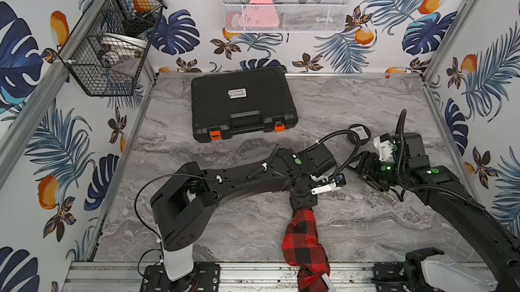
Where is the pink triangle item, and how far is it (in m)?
(261, 10), 0.939 m
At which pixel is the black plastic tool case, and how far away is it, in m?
(224, 105), 1.082 m
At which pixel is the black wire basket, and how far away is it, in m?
(104, 54), 0.853 m
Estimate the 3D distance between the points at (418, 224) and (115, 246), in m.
0.88
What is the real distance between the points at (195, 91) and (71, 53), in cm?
43.0
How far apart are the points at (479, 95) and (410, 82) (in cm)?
29.1
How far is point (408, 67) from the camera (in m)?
1.27
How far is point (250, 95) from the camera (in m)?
1.08
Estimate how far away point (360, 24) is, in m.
1.08
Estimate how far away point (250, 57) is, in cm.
121.8
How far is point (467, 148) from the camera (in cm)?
102.5
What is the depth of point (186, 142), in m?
1.03
